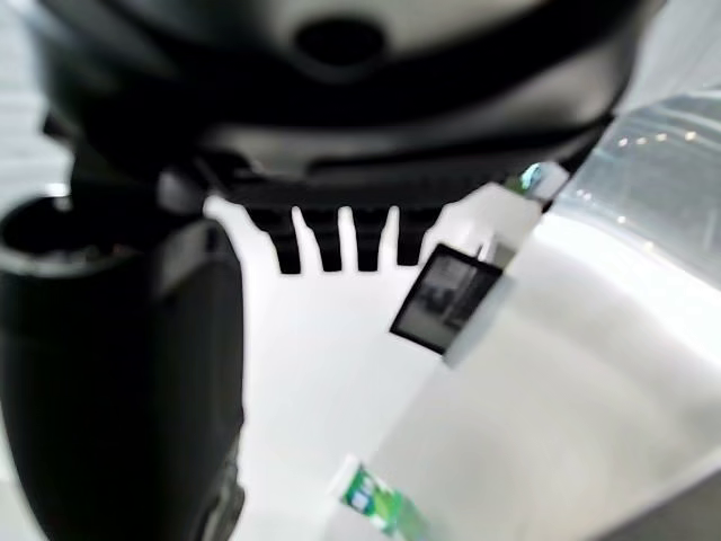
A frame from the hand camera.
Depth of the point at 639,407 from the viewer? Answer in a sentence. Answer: The point at 639,407 sits 15.8 cm from the camera.
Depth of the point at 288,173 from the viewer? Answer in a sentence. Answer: The point at 288,173 sits 6.4 cm from the camera.
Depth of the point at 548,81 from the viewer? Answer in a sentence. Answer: The point at 548,81 sits 5.0 cm from the camera.
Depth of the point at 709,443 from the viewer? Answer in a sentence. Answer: The point at 709,443 sits 11.6 cm from the camera.
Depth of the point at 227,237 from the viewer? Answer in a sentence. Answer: The point at 227,237 sits 6.8 cm from the camera.
